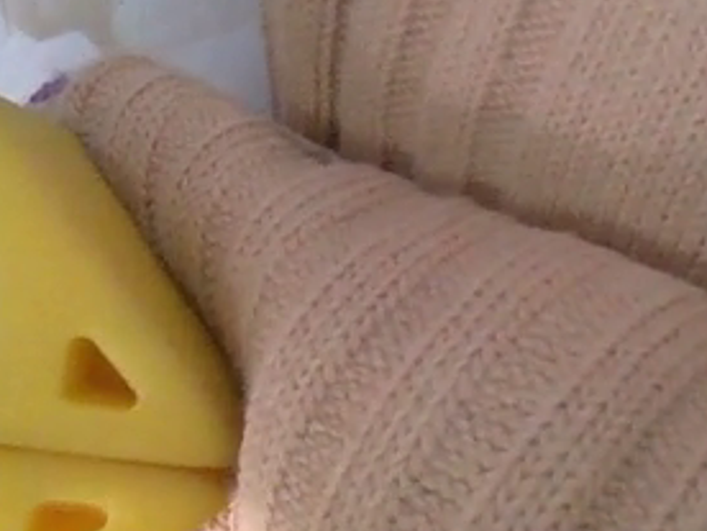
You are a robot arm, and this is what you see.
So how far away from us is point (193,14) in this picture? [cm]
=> 13.4 centimeters
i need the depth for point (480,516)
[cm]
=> 6.5 centimeters
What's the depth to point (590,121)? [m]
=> 0.093 meters
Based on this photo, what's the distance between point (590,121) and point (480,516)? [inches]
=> 1.7 inches
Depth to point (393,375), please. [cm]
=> 7.3 centimeters
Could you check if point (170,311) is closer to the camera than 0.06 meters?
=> Nope
